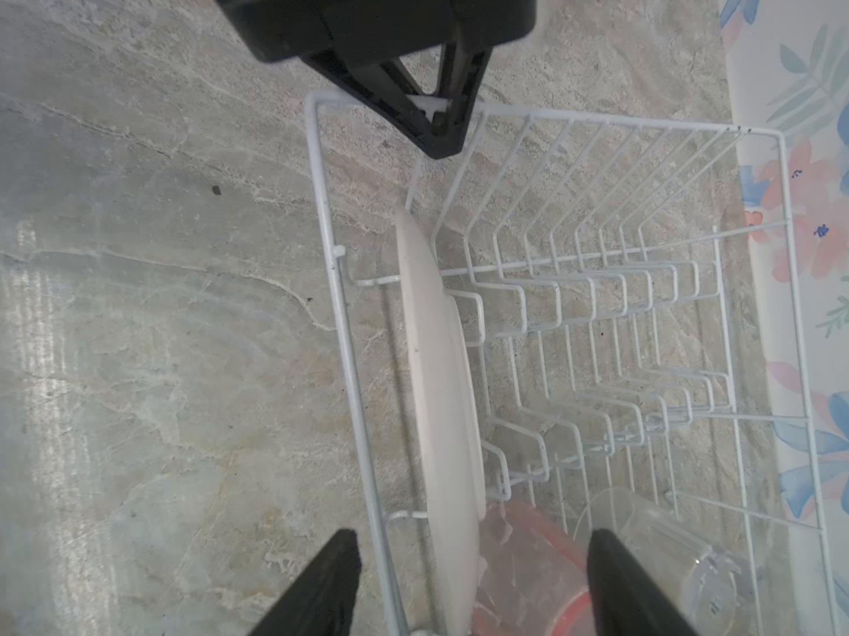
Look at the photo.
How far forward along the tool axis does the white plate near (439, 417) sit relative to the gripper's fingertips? 1.4 inches.
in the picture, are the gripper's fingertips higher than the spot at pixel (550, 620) Yes.
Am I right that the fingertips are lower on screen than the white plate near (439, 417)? Yes.
